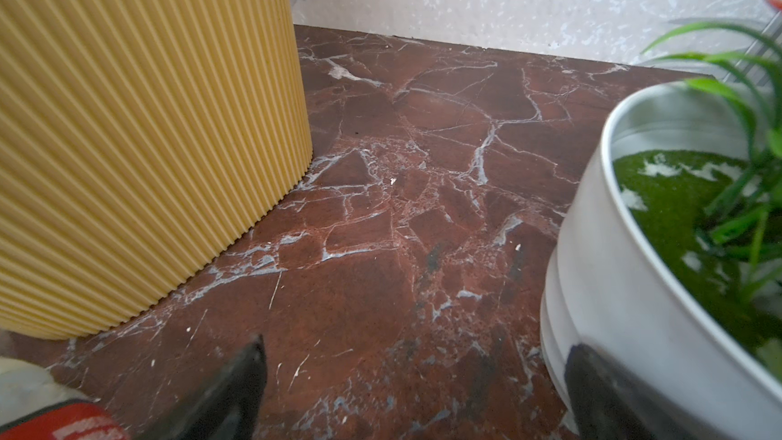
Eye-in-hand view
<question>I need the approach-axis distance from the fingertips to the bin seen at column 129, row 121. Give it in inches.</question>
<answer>about 2.3 inches</answer>
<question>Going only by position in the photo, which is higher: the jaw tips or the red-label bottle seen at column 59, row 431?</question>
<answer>the jaw tips</answer>
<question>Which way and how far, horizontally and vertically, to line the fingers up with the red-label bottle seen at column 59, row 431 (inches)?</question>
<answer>4.3 inches to the left, then 0.8 inches down</answer>
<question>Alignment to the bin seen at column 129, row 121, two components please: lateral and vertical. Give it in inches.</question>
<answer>4.3 inches to the left, then 2.1 inches up</answer>
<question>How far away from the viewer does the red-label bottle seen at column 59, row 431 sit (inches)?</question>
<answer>about 3.7 inches</answer>
